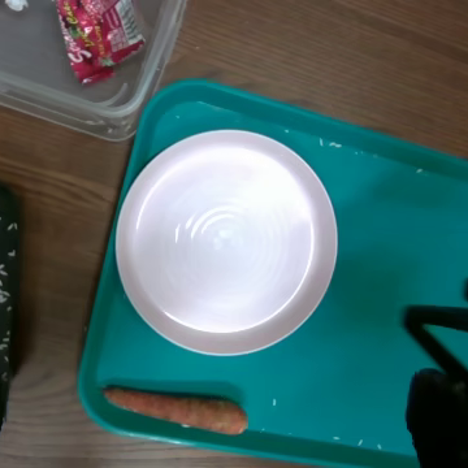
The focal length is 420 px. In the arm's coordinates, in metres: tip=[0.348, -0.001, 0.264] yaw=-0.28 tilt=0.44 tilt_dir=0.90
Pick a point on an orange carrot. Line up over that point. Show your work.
Orange carrot: at (213, 415)
Spot straight below the gripper: (150, 260)
Gap right in the picture ≈ 0.052 m
Gap up in the picture ≈ -0.131 m
Picture right, in the arm's axes = (cos(yaw), sin(yaw)) = (cos(-0.28), sin(-0.28)) = (0.961, -0.276)
Picture up, in the arm's axes = (-sin(yaw), cos(yaw)) = (0.276, 0.961)
Move = gap right × picture right + gap up × picture up = 0.052 × (0.961, -0.276) + (-0.131) × (0.276, 0.961) = (0.014, -0.140) m
Target = tip + move = (0.348, -0.001) + (0.014, -0.140) = (0.362, -0.141) m
Distance to move = √(0.014² + (-0.140)²) = 0.141 m
Lined up already (within 0.02 m)? 0.141 ≥ 0.02, so no
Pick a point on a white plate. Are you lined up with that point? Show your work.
White plate: at (225, 234)
Spot straight below the gripper: (150, 260)
Gap right in the picture ≈ 0.064 m
Gap up in the picture ≈ 0.021 m
Picture right, in the arm's axes = (cos(yaw), sin(yaw)) = (cos(-0.28), sin(-0.28)) = (0.961, -0.276)
Picture up, in the arm's axes = (-sin(yaw), cos(yaw)) = (0.276, 0.961)
Move = gap right × picture right + gap up × picture up = 0.064 × (0.961, -0.276) + 0.021 × (0.276, 0.961) = (0.067, 0.003) m
Target = tip + move = (0.348, -0.001) + (0.067, 0.003) = (0.415, 0.002) m
Distance to move = √(0.067² + 0.003²) = 0.067 m
Lined up (within 0.02 m)? 0.067 ≥ 0.02, so no
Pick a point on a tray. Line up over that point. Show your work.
Tray: at (445, 221)
Spot straight below the gripper: (150, 260)
Gap right in the picture ≈ 0.282 m
Gap up in the picture ≈ 0.034 m
Picture right, in the arm's axes = (cos(yaw), sin(yaw)) = (cos(-0.28), sin(-0.28)) = (0.961, -0.276)
Picture up, in the arm's axes = (-sin(yaw), cos(yaw)) = (0.276, 0.961)
Move = gap right × picture right + gap up × picture up = 0.282 × (0.961, -0.276) + 0.034 × (0.276, 0.961) = (0.280, -0.045) m
Target = tip + move = (0.348, -0.001) + (0.280, -0.045) = (0.628, -0.046) m
Distance to move = √(0.280² + (-0.045)²) = 0.284 m
Lined up already (within 0.02 m)? 0.284 ≥ 0.02, so no
